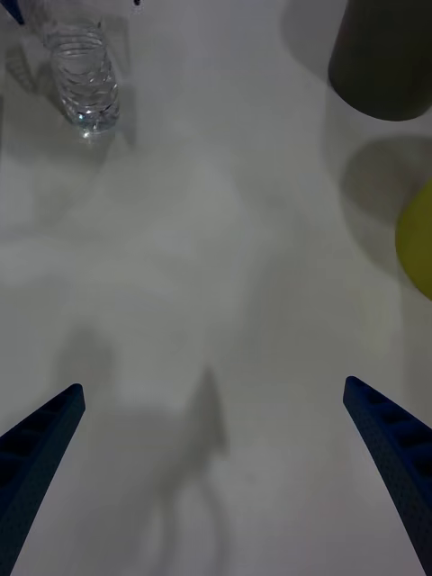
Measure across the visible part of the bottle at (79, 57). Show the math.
Actual size ≈ 6.0 cm
Opposite edges: (52, 69), (105, 46)
Size in pixels = sqrt((105 - 52)^2 + (69 - 46)^2) = 58 px
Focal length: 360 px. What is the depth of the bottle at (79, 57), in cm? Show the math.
Depth = focal length * actual size / size in pixels = 360 * 6.0 / 58 = 37.2 cm
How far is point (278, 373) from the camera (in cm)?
33.0
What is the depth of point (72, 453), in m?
0.283
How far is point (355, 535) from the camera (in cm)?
29.0
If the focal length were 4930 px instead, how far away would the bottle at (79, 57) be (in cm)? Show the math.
Depth = focal length * actual size / size in pixels = 4930 * 6.0 / 58 = 510.0 cm
